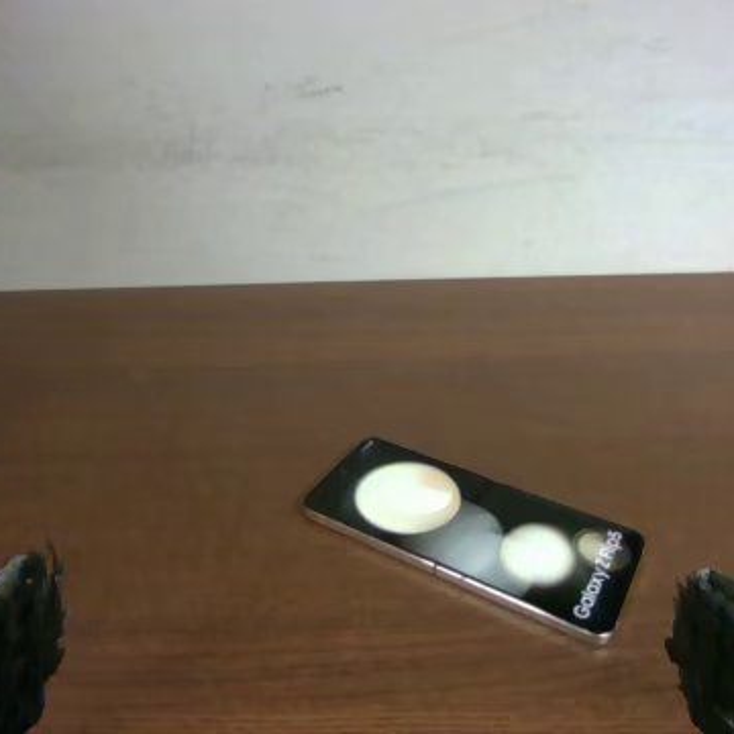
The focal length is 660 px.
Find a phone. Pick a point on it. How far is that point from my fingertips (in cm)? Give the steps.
Where the fingertips would meet: pixel (373, 602), depth ≈ 9.5 cm
Phone: pixel (539, 557), depth ≈ 31.8 cm
Ahead = object depth - fingertip depth = 31.8 - 9.5 = 22.3 cm
Right of the fingertips ≈ 7.7 cm
Down from the fingertips ≈ 5.7 cm
Total distance = √(ahead² + right² + down²) = √(22.3² + 7.7² + 5.7²) = 24.3 cm
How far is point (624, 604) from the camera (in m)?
0.300
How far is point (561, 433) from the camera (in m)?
0.414
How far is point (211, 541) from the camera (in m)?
0.342
